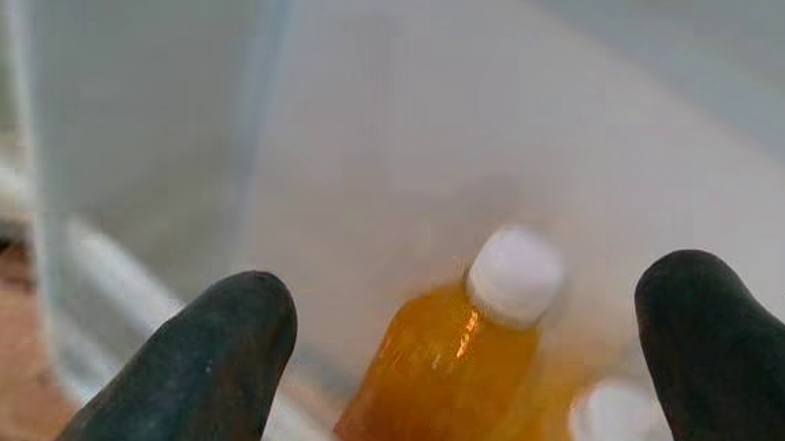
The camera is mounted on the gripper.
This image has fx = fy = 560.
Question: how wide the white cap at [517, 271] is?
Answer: 27mm

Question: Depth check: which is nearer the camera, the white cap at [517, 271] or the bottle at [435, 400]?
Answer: The white cap

